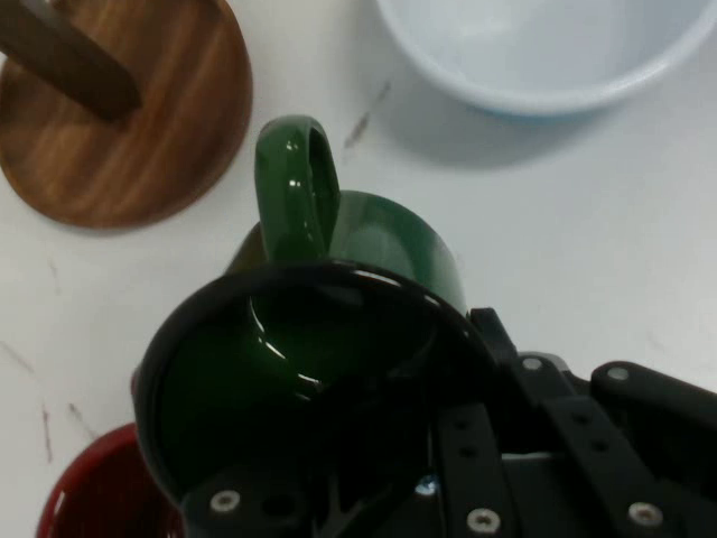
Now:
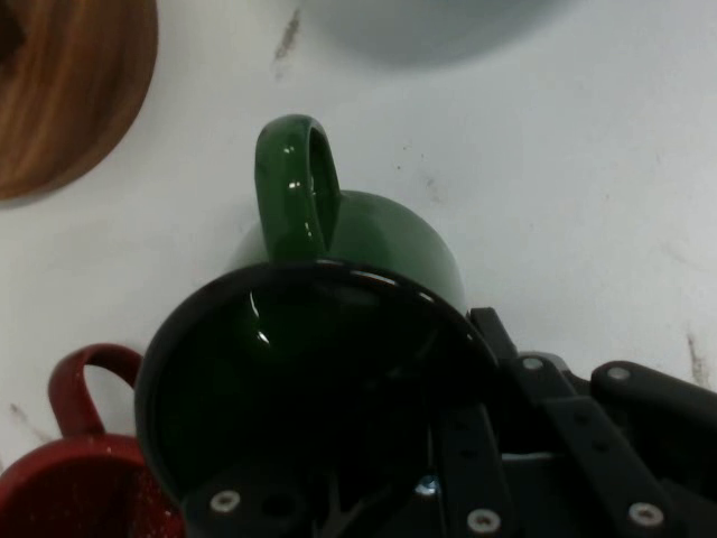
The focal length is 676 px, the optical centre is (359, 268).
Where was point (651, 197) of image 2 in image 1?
[639, 296]
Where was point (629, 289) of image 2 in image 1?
hidden
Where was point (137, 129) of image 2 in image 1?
[220, 186]
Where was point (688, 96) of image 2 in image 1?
[675, 220]
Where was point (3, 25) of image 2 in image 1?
[130, 89]
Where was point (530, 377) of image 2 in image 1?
on the gripper
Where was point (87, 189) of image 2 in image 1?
[171, 230]
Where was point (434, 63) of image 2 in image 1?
[472, 166]
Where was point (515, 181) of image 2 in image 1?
[529, 268]
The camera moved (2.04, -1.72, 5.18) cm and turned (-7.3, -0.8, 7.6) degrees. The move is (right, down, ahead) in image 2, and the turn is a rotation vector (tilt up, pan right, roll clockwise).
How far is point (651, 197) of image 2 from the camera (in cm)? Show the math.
In image 1: (639, 296)
Lens distortion: small
Without the rotation = (639, 296) rotated by (7.3, 0.8, -7.6) degrees = (647, 171)
Shift in y = 171 - 197 = -26 px
Pixels from centre = 171 - 268 = -97 px
Depth = (focal length * move down - pixels from centre * move ahead) / shift = (676 * (-1.72) - (-97) * 5.18) / (-26) = (-1162.72 - (-502.46)) / (-26) = -660.26 / (-26) = 25.4 cm
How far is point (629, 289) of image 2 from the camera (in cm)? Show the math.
In image 1: hidden, so can't triangulate
Depth by eye: about 25.1 cm
